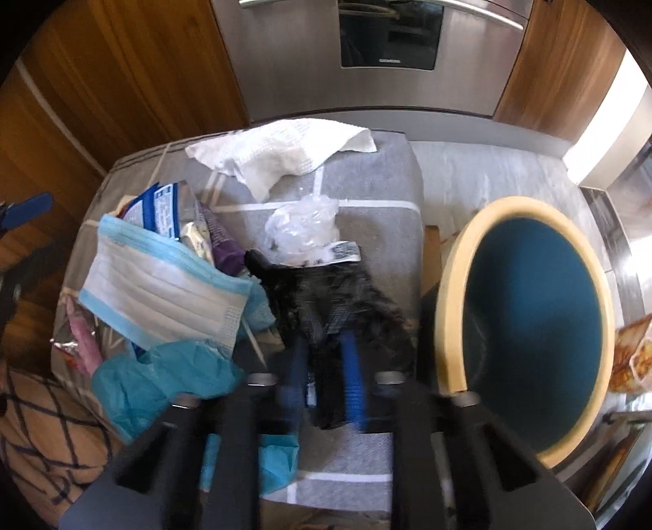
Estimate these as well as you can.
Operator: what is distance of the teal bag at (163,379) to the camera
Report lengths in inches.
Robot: 5.0 inches
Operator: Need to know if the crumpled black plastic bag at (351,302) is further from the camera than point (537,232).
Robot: no
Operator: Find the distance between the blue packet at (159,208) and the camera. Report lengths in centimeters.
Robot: 18.7 centimeters
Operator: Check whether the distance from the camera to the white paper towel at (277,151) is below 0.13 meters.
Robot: no
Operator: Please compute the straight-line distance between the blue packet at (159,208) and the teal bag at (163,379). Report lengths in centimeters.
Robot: 14.8 centimeters
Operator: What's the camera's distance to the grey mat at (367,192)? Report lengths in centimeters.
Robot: 23.6 centimeters
